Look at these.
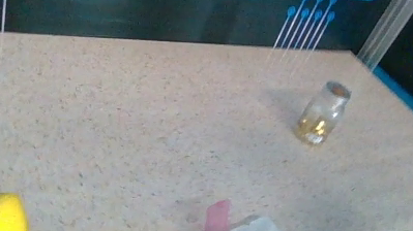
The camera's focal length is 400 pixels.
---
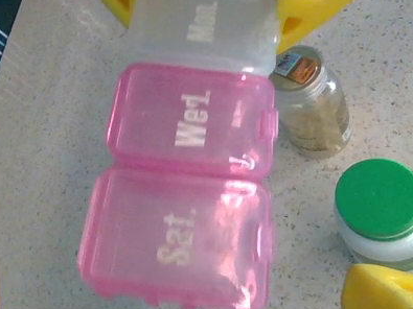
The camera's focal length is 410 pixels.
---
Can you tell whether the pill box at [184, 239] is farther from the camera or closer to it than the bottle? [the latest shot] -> closer
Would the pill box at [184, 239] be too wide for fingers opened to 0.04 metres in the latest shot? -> no
